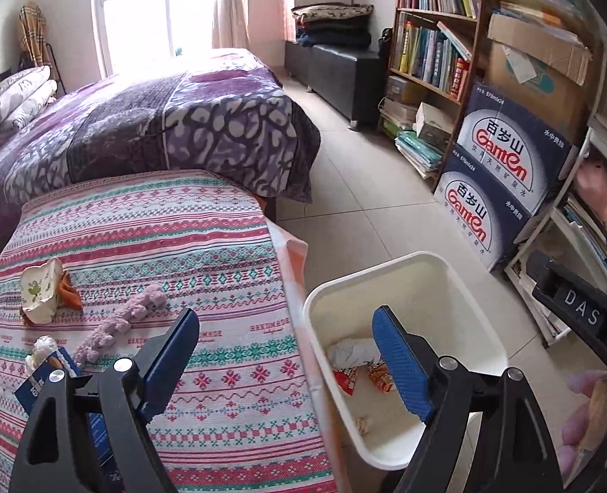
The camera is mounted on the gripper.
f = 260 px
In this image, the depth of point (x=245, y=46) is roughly 175.1 cm.
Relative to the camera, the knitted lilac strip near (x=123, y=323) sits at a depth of 22.7 cm.
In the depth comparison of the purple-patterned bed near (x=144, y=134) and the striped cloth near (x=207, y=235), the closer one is the striped cloth.
